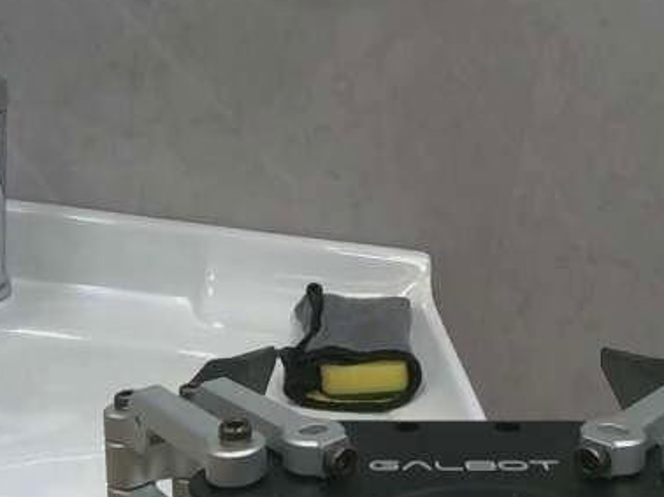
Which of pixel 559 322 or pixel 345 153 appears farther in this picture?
pixel 559 322

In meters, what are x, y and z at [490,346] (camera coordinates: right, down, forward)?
(0.177, 0.110, 0.757)

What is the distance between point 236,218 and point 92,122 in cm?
16.1

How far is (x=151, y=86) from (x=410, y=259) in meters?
0.298

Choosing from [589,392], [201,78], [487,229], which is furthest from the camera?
[589,392]

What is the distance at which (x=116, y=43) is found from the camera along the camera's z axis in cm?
63.6

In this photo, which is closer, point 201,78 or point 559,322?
point 201,78

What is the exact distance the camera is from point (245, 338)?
24.94 inches

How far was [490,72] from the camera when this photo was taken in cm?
66.0

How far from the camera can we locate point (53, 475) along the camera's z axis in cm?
58.2

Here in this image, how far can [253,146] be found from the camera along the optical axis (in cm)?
67.3

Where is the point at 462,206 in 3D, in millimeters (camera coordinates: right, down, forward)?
(136, -44, 703)

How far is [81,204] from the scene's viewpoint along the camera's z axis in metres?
0.683

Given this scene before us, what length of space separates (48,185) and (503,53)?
1.500ft

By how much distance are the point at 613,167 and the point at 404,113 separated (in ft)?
0.769

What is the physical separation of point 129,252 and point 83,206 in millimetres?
66

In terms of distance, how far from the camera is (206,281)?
67.1 centimetres

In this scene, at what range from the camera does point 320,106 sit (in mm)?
664

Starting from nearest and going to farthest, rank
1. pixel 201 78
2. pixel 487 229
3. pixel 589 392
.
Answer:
pixel 201 78 → pixel 487 229 → pixel 589 392

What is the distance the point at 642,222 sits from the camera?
0.718 m

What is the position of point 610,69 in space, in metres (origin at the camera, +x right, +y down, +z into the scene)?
(0.284, -0.183, 0.664)

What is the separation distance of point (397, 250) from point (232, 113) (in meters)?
0.212

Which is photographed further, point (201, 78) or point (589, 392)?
point (589, 392)
